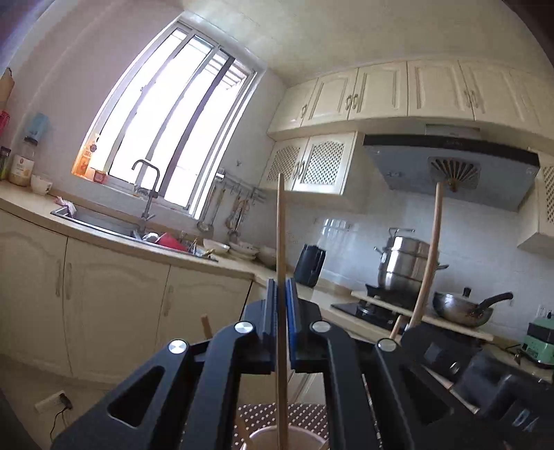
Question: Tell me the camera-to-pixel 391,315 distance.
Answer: 30.3 in.

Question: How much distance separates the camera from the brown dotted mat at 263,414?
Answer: 9.6 in.

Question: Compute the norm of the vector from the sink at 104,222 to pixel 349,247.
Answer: 60.7 in.

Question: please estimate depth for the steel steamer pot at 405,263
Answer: 31.0 in.

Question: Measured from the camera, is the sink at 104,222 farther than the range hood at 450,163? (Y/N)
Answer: Y.

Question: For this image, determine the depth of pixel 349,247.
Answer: 55.6 in.

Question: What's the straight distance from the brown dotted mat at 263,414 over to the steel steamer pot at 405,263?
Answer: 31.3 in.

